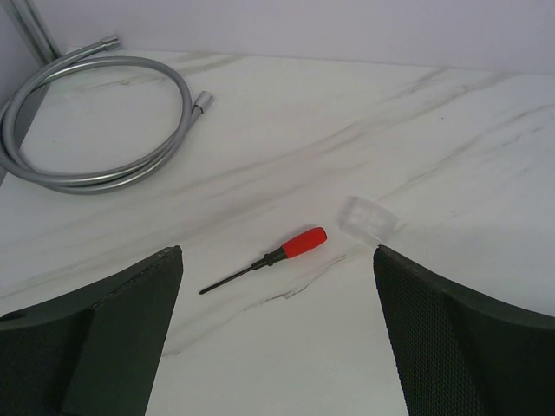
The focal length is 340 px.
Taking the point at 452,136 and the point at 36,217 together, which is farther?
the point at 452,136

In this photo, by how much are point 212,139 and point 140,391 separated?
0.432 meters

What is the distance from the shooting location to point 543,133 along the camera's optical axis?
0.563 metres

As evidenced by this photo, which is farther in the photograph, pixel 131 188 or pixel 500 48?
pixel 500 48

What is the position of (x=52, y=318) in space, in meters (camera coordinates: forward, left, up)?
(0.076, 0.051, -0.025)

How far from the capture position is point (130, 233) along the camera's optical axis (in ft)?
1.395

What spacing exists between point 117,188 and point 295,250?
0.815ft

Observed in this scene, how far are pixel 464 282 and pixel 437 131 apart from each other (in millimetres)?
255

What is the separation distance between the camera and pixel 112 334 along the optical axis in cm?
9.8

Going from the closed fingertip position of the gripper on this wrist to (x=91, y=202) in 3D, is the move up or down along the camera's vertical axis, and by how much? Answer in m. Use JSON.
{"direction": "up", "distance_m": 0.027}

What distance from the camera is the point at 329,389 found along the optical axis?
352 millimetres

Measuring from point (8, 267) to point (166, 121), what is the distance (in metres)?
0.279

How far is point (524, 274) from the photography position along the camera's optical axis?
16.98 inches

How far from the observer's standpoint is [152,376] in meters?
0.123

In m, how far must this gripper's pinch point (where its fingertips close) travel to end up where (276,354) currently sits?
0.257

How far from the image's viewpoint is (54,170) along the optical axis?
0.464m

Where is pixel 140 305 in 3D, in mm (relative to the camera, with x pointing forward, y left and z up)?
(115, 46, -33)

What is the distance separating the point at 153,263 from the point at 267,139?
410 millimetres

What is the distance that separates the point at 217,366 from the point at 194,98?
402 millimetres

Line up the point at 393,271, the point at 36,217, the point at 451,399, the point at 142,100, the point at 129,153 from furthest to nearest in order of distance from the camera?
1. the point at 142,100
2. the point at 129,153
3. the point at 36,217
4. the point at 393,271
5. the point at 451,399

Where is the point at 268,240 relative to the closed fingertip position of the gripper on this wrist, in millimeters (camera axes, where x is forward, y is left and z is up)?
(282, 5, -22)

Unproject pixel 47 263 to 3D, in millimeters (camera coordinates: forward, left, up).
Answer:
(400, 274, -65)

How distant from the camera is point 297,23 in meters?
0.563

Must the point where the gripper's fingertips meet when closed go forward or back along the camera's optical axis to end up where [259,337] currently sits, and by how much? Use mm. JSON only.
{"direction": "forward", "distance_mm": 224}

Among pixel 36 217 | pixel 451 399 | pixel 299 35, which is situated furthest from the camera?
pixel 299 35

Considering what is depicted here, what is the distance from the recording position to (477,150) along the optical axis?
0.534 meters

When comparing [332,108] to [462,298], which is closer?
[462,298]
